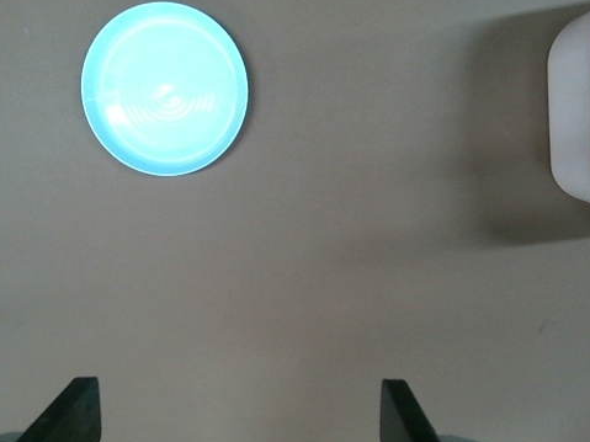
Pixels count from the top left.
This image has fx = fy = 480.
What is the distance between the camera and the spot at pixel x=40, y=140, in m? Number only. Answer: 0.540
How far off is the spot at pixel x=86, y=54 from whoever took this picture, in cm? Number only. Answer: 52.4
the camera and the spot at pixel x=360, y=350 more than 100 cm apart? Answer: no
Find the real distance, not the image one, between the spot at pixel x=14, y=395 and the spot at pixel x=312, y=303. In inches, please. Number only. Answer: 16.1
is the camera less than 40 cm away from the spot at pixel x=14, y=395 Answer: no
